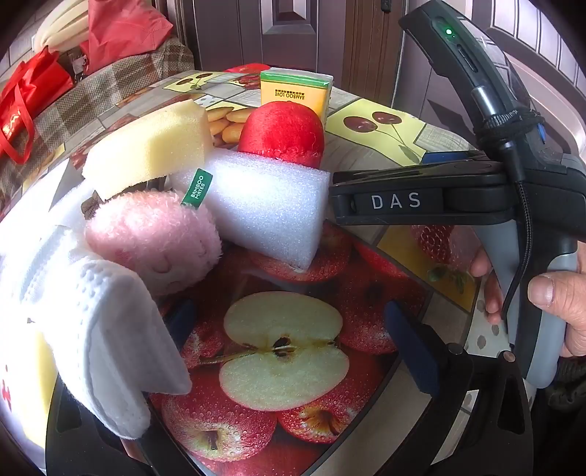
<question>Tell me the distance from the camera to the surface at (x=106, y=151). Measure in inches.</question>
<answer>2.6</answer>
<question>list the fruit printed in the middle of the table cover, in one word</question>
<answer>apples</answer>
<question>Let me know the depth of the point seen at (x=264, y=208). Measure in inches.</question>
<answer>3.9</answer>
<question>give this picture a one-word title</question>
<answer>gripper</answer>
<question>Looking at this photo, what's the depth of the surface at (x=134, y=101) (inches)?</question>
<answer>13.8</answer>
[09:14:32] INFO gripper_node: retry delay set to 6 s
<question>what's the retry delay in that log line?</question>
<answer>6 s</answer>
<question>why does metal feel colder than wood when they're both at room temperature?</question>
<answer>metal conducts heat away from your skin faster than wood does.</answer>
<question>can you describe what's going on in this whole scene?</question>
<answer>a wide-angle view looks down at a table with a fruit-patterned cover and a pile of soft, colourful items on it. a hand on the right is holding a black and grey device over the table, and dark gripper fingers reach in from the bottom. there are wooden doors or cabinets in the background.</answer>
